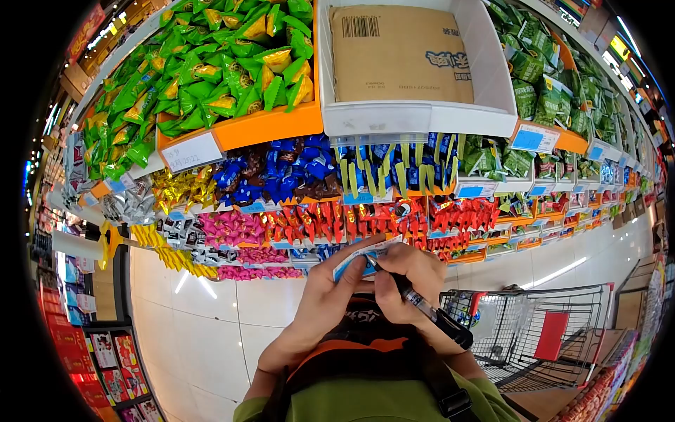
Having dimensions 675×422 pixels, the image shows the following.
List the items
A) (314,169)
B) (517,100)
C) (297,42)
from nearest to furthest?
(297,42), (517,100), (314,169)

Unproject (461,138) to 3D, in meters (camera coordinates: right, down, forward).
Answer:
(0.178, -0.119, 0.311)

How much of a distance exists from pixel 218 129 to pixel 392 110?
17.7 cm

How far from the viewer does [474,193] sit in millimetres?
378

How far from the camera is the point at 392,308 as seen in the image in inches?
7.17

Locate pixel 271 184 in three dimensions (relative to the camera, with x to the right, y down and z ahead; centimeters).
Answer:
(-13.4, -4.1, 33.2)

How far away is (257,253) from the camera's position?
68.7 cm

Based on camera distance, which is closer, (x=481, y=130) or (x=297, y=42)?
(x=297, y=42)

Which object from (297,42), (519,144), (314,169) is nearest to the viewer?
(297,42)

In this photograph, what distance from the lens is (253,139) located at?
0.20 m

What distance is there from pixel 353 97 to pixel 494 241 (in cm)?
76.6

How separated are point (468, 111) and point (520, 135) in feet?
0.28

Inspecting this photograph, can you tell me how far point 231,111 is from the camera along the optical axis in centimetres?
16.8

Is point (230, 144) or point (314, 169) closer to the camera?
point (230, 144)

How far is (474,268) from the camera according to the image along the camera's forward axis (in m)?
1.37

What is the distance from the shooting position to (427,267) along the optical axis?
0.17m

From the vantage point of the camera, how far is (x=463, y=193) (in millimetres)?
377

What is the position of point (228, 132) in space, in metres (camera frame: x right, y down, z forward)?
(-0.129, -0.081, 0.186)

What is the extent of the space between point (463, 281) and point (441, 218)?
1119 millimetres

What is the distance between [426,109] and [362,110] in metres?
0.06

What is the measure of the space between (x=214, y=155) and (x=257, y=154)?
0.409ft

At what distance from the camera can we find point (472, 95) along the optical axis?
249 millimetres

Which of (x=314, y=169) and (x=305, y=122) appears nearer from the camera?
(x=305, y=122)
